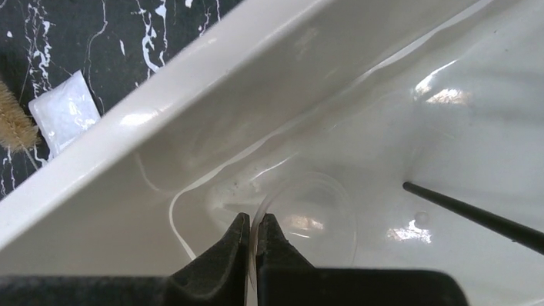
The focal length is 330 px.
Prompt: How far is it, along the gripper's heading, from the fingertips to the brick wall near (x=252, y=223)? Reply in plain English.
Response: I can't find the brick wall in this picture.

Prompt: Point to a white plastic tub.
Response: (x=377, y=85)

